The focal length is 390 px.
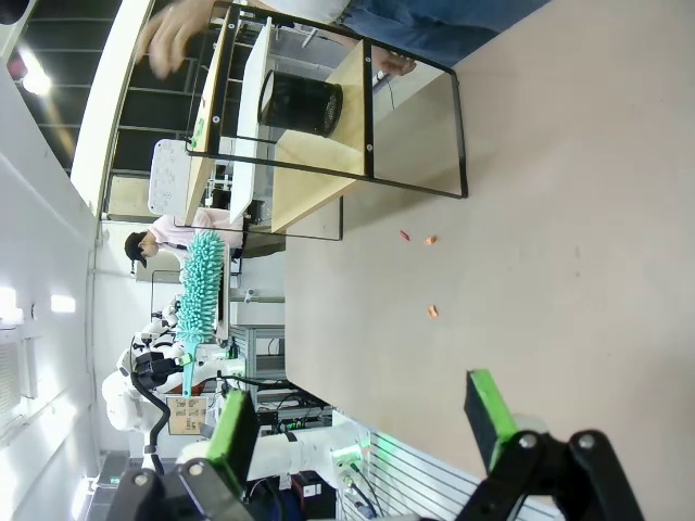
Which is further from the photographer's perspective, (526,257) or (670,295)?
(526,257)

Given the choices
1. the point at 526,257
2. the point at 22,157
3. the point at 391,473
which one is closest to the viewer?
the point at 526,257

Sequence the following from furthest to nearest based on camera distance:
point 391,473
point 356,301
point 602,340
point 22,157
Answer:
1. point 22,157
2. point 391,473
3. point 356,301
4. point 602,340

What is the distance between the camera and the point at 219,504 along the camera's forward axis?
3.41 inches

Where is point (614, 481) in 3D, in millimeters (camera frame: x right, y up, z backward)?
(65, -52, -69)

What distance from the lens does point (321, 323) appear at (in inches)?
37.15

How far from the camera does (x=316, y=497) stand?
5.366 ft

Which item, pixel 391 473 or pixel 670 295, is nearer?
pixel 670 295

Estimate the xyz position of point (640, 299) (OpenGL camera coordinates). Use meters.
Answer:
(0.268, -0.028, -0.289)

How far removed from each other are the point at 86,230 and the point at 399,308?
17.044 feet

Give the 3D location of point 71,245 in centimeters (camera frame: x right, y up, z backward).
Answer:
(-325.3, 26.4, -379.7)

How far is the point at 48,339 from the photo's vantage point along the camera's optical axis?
121.04 inches

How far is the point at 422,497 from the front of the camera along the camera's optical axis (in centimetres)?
76.2

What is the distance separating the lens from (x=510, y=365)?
43.0cm

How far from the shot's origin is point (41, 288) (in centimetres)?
291.8

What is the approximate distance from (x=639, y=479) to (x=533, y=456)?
1.055 feet

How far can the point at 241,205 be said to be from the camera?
2072 mm

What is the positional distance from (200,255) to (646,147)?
0.911 metres

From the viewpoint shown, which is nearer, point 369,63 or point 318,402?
point 369,63

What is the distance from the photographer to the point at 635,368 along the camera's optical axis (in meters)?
0.286

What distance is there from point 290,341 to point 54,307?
3.626 m

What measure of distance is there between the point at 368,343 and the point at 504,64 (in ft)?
1.755

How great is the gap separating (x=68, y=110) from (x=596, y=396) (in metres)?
6.074
